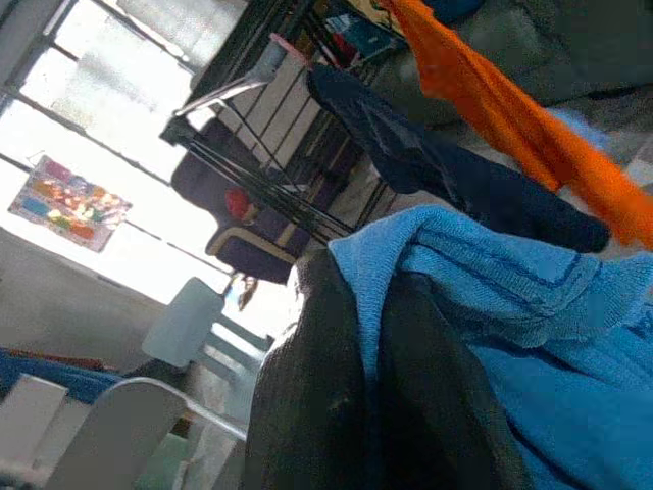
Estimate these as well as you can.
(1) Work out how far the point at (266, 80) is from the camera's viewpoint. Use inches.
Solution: 20.7
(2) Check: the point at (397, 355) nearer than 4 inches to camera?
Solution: yes
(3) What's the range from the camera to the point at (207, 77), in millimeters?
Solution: 1133
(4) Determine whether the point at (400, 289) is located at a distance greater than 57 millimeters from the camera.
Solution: yes
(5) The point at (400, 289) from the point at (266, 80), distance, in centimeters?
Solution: 51.3
